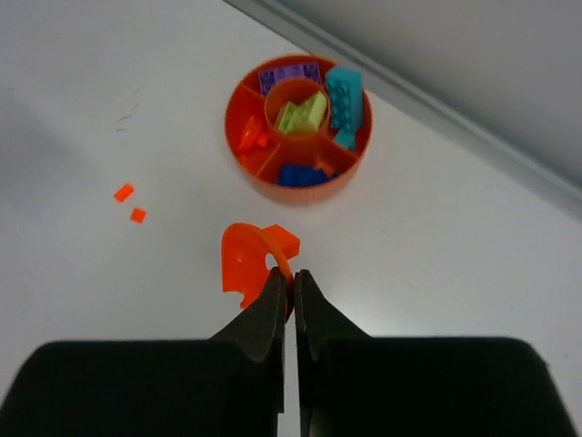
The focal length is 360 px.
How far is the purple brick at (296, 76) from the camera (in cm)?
37.8
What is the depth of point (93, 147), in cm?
46.2
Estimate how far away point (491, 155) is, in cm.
44.6
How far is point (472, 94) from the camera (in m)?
0.443
